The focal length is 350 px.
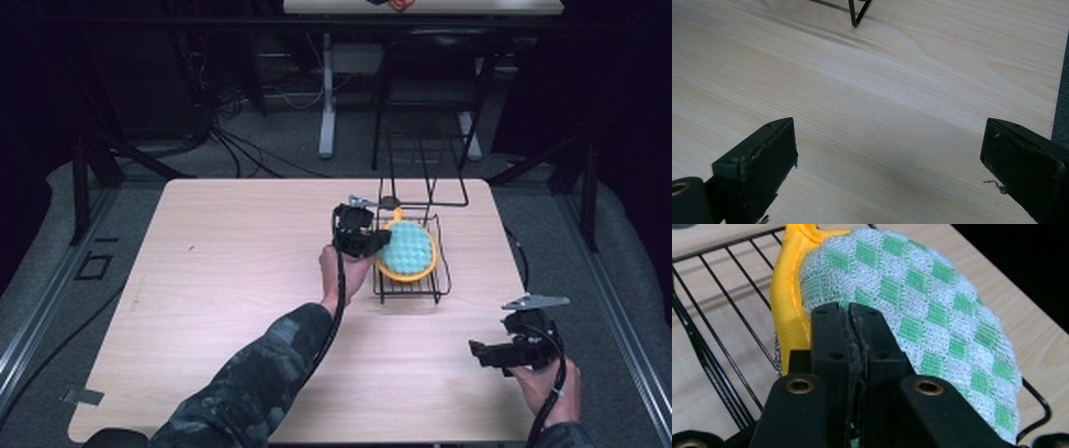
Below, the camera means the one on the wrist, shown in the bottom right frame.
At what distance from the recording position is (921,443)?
67 mm

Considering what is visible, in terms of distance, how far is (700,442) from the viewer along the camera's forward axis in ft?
0.192

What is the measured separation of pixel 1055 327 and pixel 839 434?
32.2 centimetres

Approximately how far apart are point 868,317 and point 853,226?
231 millimetres

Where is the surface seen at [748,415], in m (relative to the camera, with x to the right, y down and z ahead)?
(-0.067, 0.044, 0.186)

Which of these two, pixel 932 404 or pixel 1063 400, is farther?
pixel 1063 400

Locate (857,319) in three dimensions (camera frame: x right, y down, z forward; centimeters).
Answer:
(-0.4, -0.5, 10.3)

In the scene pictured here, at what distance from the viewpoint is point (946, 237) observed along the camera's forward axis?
1.192 ft

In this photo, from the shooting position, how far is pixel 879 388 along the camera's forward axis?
0.082 metres

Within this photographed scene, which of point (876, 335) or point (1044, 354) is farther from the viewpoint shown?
point (1044, 354)

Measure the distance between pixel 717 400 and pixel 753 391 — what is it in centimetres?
2.1

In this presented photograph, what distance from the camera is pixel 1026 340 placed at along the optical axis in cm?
32.4

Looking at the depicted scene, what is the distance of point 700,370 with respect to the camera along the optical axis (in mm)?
191

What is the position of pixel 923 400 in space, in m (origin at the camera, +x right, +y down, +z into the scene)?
(0.010, 0.013, 0.072)

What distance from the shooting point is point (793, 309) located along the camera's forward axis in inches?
4.71

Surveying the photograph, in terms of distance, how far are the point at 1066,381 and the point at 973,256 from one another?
13.8 cm

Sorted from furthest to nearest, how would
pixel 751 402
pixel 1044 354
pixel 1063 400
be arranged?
pixel 1044 354
pixel 1063 400
pixel 751 402

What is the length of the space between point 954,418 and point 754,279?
20.8cm

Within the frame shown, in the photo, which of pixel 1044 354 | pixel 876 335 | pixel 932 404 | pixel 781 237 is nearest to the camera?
pixel 932 404

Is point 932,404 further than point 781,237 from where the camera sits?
No

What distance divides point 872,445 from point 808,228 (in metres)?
0.094

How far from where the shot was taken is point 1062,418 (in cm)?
28.9

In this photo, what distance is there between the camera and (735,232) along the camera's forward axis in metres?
0.256
